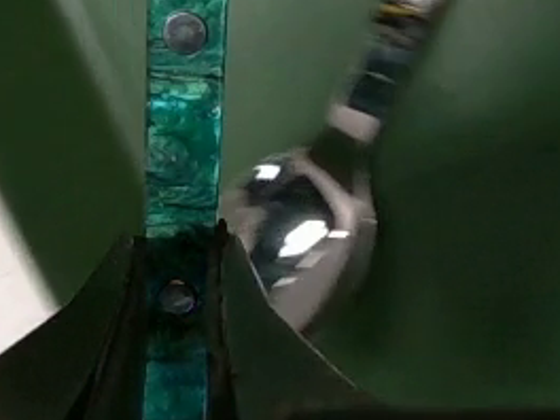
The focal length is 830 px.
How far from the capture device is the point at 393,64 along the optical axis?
0.198m

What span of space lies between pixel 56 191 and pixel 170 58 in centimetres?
9.9

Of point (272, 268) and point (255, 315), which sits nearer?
point (255, 315)

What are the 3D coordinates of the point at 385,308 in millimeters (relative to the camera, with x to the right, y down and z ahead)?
(29, 27, 234)

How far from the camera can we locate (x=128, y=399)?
0.294 ft

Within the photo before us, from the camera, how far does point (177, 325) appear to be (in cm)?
12.9

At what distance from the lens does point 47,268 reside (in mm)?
196

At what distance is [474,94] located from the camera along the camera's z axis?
0.205 m

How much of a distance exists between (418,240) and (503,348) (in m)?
0.037

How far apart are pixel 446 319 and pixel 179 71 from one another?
0.443 ft

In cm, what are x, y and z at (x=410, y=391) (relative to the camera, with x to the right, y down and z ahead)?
(3.6, 5.1, 24.1)

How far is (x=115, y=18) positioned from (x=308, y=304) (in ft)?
0.311

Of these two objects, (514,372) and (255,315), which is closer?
(255,315)

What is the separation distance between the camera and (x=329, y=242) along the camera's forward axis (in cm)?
21.0

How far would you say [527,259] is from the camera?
216 mm

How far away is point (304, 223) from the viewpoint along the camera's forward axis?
0.210 meters

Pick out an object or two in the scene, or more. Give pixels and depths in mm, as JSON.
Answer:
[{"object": "spoon", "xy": [293, 228], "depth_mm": 209}, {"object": "teal-handled utensil", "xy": [187, 68], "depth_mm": 118}]
